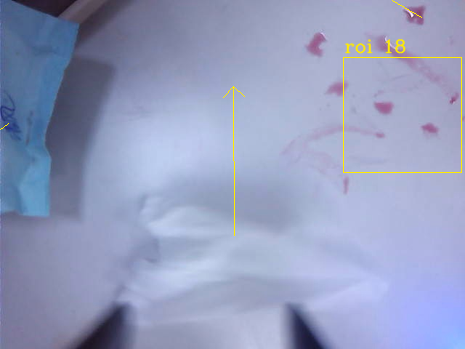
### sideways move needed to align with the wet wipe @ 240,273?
Right by 0.9 cm.

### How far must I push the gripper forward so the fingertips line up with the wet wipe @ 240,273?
11.6 cm.

